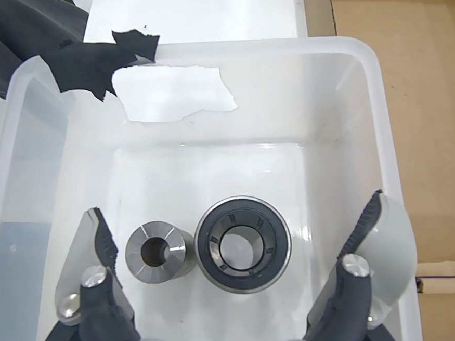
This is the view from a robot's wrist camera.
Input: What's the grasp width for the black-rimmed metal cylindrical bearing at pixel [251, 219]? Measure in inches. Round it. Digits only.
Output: 2
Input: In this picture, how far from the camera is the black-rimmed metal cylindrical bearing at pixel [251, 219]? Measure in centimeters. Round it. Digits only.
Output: 15
